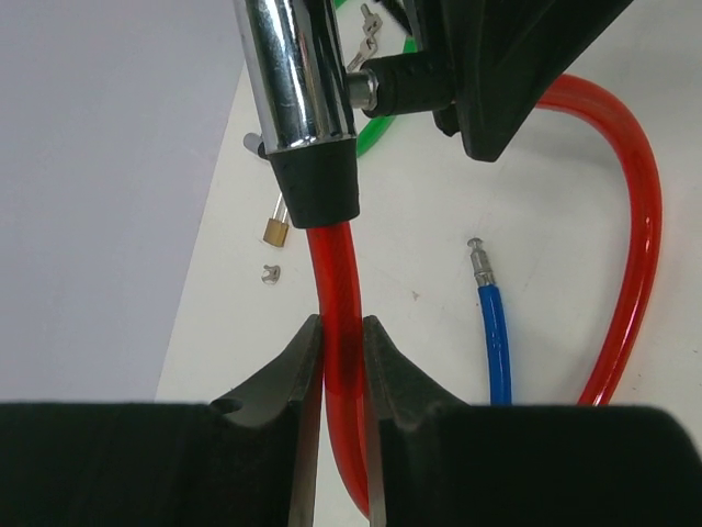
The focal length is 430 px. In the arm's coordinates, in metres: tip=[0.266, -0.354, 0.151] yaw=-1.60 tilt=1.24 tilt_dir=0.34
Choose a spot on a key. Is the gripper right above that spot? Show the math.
Key: at (369, 46)
Spot straight below the gripper: (528, 336)
Offset right in the picture ~ -0.121 m
Offset up in the picture ~ 0.260 m
Picture right, in the arm's axes = (cos(yaw), sin(yaw)) = (cos(-1.60), sin(-1.60)) = (-0.029, -1.000)
Picture up, in the arm's axes = (-sin(yaw), cos(yaw)) = (1.000, -0.029)
Move = offset right * picture right + offset up * picture up = -0.121 * (-0.029, -1.000) + 0.260 * (1.000, -0.029) = (0.264, 0.113) m
New position = tip + move = (0.266, -0.354) + (0.264, 0.113) = (0.530, -0.241) m
Distance to move = sqrt(0.264**2 + 0.113**2) = 0.287 m
Lined up (within 0.02 m)? 0.287 >= 0.02, so no
